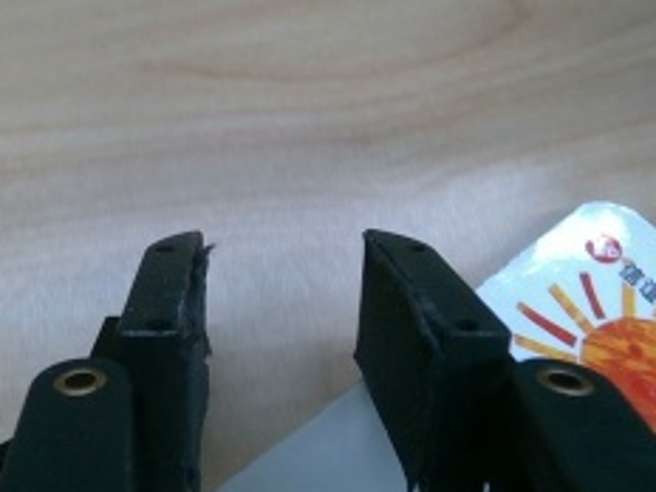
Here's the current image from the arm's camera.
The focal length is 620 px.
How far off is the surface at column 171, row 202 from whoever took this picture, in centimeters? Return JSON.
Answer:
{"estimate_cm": 12.6}
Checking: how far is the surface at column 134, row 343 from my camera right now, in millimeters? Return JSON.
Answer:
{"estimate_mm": 70}
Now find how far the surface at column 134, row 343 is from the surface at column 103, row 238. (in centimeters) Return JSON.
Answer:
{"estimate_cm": 5.7}
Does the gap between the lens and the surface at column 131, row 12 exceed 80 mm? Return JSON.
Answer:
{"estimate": true}
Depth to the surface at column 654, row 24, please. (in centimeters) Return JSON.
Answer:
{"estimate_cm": 16.6}
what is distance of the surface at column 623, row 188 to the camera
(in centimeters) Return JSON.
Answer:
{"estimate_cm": 14.4}
